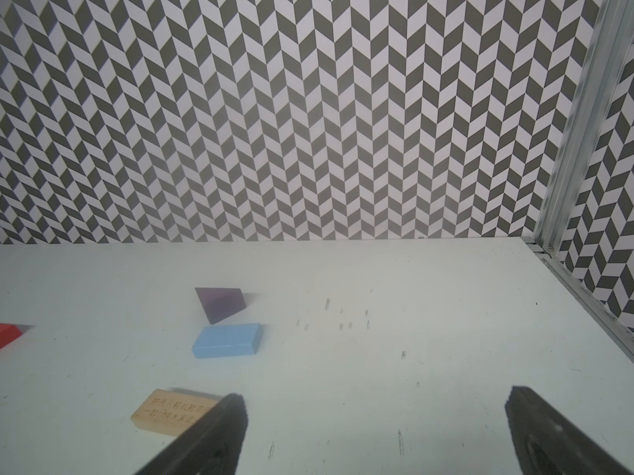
[INFO] range to the light blue block at (x=228, y=340) from gripper tips: 220 mm
[INFO] the tan block at (x=170, y=411) left/right from fingers: 150 mm to the left
[INFO] gripper-frame vertical shift to the tan block at (x=170, y=411): 128 mm down
[INFO] measured depth of the tan block at (x=170, y=411): 220 mm
